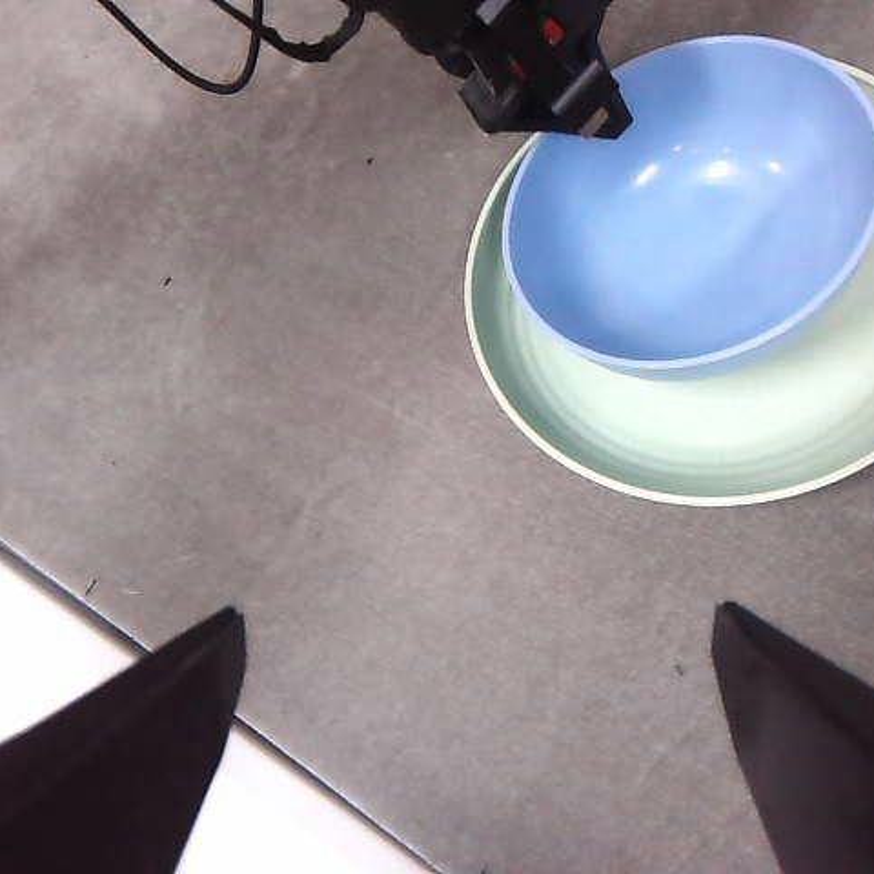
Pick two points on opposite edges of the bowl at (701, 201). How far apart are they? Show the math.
True span ≈ 14.0 cm
Edges: (552, 333), (849, 76)
Span in the image = √((849 - 552)² + (333 - 76)²) = 393 px
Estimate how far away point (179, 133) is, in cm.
45.6
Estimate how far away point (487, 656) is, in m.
0.326
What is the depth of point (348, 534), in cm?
35.7
